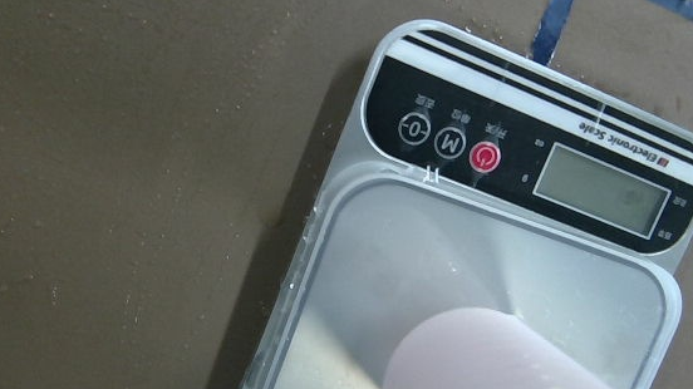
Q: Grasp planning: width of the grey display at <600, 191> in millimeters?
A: Around 21 millimetres, I'd say.
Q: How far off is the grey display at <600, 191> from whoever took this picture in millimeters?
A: It's 227 millimetres away.
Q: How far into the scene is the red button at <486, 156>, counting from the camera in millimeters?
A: 219 millimetres, roughly.
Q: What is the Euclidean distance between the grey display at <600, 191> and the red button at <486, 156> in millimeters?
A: roughly 49 millimetres
